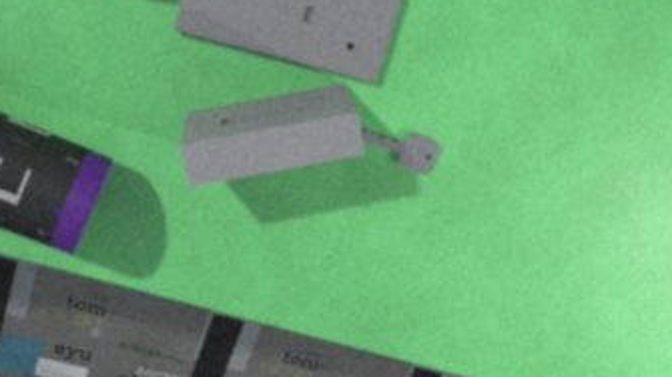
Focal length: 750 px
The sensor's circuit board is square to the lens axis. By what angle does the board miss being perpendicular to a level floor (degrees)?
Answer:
About 67 deg.
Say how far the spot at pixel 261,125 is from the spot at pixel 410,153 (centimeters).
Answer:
About 12 cm.
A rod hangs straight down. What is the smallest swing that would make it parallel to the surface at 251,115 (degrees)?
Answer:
About 0 deg.
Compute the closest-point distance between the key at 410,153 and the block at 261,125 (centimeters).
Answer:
About 1 cm.
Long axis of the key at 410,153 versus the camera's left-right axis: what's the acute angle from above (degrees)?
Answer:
About 22 deg.
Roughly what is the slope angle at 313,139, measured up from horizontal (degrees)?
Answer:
About 0 deg.
